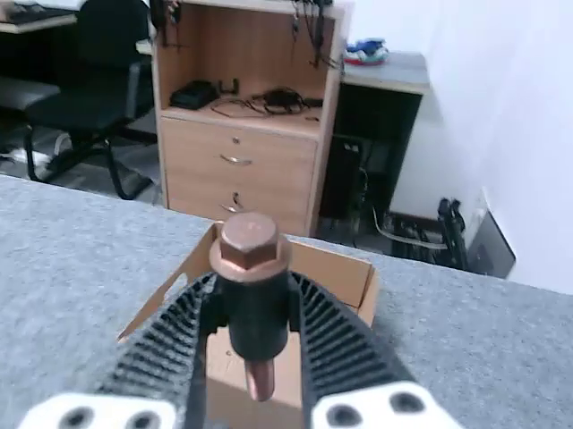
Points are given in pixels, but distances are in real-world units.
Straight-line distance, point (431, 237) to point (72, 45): 1.72 m.
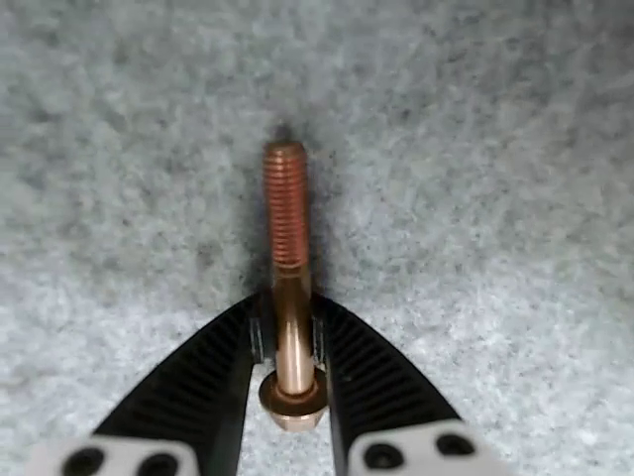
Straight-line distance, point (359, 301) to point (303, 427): 0.04 m.
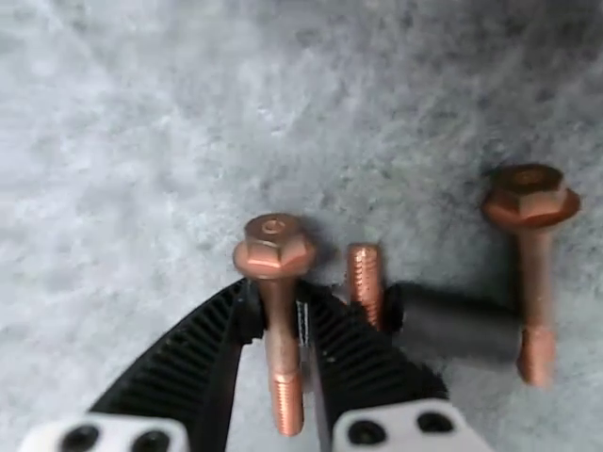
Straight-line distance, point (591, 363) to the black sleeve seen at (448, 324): 0.06 m.
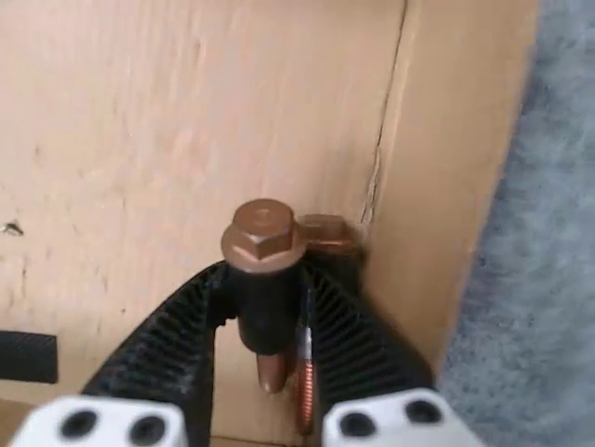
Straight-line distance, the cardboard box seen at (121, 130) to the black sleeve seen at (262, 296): 0.08 m.
